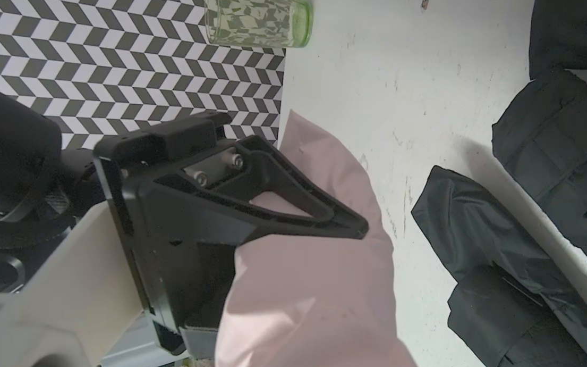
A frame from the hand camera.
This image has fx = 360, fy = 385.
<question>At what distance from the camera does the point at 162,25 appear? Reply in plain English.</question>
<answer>Depth: 55.1 centimetres.</answer>
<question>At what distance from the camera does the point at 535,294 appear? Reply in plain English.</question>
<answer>Approximately 22.7 centimetres.</answer>
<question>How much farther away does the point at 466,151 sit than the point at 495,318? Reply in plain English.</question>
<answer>The gap is 5.9 centimetres.</answer>
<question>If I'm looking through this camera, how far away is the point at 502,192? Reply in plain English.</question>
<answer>It's roughly 26.6 centimetres from the lens.</answer>
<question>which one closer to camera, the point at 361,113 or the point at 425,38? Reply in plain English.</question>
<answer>Going with the point at 425,38.</answer>
